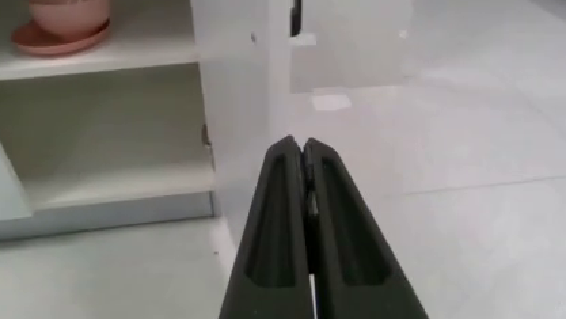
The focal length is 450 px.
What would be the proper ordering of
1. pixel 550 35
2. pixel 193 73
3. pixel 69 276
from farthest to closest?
pixel 550 35 > pixel 193 73 > pixel 69 276

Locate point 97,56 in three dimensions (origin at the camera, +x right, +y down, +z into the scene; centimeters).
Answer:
(-30.5, -16.9, 71.1)

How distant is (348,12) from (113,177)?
811 millimetres

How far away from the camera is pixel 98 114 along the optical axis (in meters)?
1.025

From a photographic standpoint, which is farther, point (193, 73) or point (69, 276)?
point (193, 73)

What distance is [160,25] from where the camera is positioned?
787 mm

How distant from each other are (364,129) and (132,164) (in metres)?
0.599

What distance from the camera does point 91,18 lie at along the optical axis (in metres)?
0.715

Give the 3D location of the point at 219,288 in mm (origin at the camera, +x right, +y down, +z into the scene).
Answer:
(-120, 245, 820)

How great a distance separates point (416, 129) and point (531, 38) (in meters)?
0.704

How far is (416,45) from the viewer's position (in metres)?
1.501

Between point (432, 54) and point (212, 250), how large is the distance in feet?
3.294

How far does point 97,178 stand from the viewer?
887mm

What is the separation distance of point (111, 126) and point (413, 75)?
892mm

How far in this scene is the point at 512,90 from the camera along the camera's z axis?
1.297 m

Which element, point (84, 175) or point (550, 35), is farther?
point (550, 35)

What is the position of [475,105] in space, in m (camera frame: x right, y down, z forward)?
(0.542, -0.152, 1.244)

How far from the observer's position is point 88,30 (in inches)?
28.53

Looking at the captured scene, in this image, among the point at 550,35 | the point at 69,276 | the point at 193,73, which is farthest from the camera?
the point at 550,35

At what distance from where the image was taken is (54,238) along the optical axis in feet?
2.980

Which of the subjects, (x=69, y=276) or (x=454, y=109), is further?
(x=454, y=109)

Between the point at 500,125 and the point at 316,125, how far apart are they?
48.8 centimetres

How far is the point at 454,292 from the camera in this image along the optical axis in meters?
0.811
